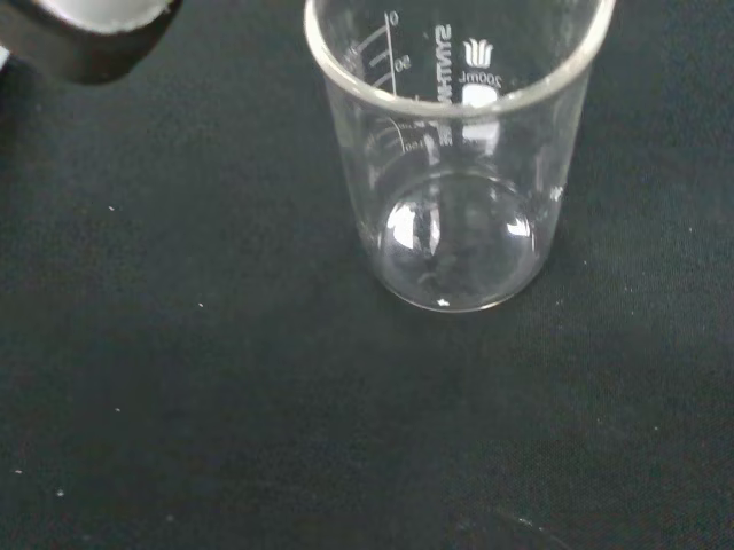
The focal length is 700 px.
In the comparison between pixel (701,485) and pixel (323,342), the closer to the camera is pixel (701,485).
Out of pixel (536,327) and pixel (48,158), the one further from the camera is pixel (48,158).
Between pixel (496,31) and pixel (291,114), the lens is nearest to pixel (496,31).
